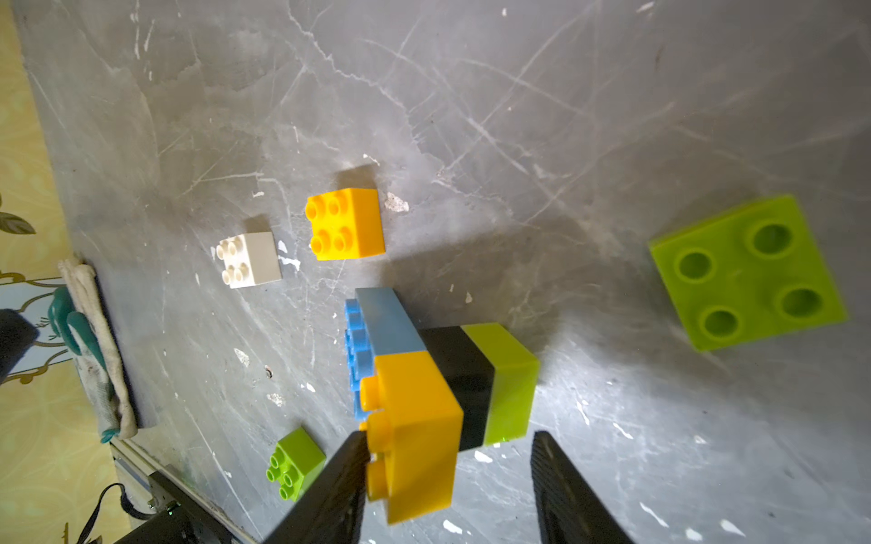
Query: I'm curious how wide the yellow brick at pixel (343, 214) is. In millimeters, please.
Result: I'd say 36 mm.
